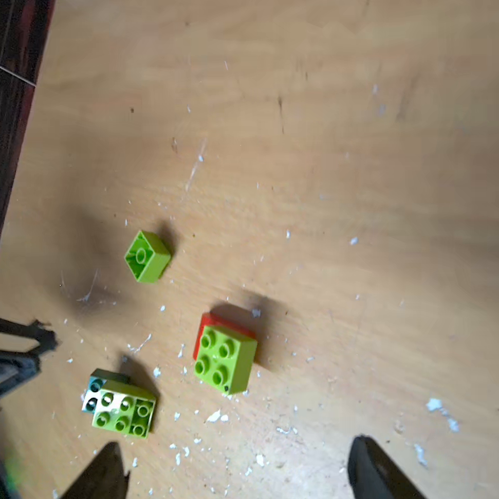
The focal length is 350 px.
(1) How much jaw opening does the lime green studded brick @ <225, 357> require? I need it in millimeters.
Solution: 35
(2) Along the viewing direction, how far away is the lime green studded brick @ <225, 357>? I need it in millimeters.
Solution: 209
